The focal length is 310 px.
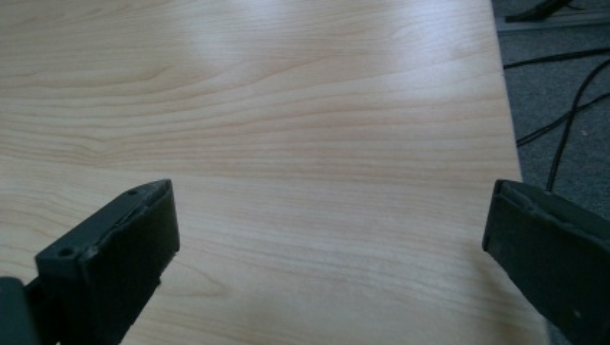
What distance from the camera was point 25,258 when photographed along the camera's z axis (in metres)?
0.15

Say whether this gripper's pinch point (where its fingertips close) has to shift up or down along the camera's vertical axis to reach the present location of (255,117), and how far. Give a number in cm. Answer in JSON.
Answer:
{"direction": "up", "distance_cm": 3.8}

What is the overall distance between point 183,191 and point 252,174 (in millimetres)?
35

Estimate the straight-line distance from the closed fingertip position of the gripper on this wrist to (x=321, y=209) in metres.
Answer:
0.02

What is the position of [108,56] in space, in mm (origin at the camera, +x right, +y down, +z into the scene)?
(-155, -93, 246)

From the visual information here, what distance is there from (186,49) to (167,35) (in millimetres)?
34

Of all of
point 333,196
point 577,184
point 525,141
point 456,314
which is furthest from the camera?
point 525,141

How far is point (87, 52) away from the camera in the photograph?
25.9cm

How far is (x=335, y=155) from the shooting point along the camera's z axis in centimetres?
14.1

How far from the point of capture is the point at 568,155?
0.85 m

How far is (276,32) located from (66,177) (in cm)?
15.4

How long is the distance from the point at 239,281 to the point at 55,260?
2.79 inches

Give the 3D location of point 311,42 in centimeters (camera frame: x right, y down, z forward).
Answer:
(0.5, -8.1, 19.2)

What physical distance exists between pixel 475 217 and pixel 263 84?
0.13 meters

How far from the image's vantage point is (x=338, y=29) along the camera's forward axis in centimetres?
19.2

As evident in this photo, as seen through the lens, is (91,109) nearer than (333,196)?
No

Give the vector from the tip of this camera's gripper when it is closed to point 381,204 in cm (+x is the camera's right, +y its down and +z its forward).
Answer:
(2.2, 0.4, 1.0)

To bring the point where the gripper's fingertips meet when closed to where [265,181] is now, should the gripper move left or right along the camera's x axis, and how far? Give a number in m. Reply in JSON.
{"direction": "left", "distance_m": 0.026}

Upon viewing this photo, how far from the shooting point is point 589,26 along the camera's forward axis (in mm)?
1079

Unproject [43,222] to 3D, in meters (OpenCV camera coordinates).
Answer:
(-0.133, 0.025, 0.159)

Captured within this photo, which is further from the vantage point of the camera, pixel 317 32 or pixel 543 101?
pixel 543 101

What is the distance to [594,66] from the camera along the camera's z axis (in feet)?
3.24

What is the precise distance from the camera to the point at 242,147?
6.16 inches

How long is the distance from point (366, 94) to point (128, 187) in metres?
0.13

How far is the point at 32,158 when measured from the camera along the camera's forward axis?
192 mm

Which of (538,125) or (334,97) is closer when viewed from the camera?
(334,97)

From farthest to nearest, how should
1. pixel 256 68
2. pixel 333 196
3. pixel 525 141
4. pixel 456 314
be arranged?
pixel 525 141, pixel 256 68, pixel 333 196, pixel 456 314
